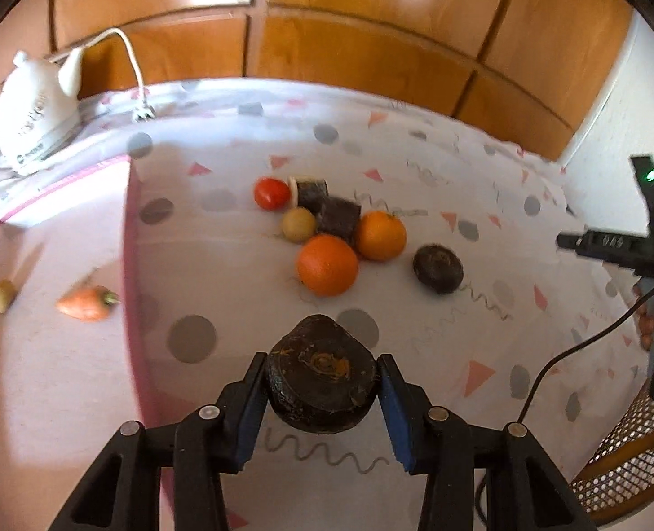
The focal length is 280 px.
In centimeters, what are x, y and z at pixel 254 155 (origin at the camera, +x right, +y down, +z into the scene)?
(-7.6, -11.7, 27.0)

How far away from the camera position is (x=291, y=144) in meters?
0.296

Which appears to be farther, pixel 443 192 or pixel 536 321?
pixel 443 192

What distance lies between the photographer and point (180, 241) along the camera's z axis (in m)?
0.184

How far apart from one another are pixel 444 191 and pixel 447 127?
0.229 m

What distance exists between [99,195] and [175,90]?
24.7cm

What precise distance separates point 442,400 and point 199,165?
0.290 m

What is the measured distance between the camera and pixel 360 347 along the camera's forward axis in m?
0.110

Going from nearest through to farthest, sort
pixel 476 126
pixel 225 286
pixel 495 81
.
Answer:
pixel 225 286 → pixel 495 81 → pixel 476 126

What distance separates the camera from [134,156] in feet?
0.764

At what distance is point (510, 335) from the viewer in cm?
20.0

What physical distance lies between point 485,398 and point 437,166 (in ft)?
0.964

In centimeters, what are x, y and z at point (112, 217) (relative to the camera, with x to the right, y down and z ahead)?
(-17.9, -4.4, 17.9)

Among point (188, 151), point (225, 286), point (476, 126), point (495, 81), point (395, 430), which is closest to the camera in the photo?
point (395, 430)

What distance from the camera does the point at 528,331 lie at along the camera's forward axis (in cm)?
20.8

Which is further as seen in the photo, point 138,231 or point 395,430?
point 138,231

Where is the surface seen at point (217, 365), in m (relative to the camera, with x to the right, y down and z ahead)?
(-0.062, 0.055, 0.140)

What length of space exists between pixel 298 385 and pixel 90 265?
0.183 metres

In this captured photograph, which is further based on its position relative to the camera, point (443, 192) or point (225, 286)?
point (443, 192)

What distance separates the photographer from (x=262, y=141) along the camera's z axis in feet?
0.946

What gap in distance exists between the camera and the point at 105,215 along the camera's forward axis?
0.179 metres

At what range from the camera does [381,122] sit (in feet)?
1.079

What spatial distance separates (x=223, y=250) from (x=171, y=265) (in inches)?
1.58
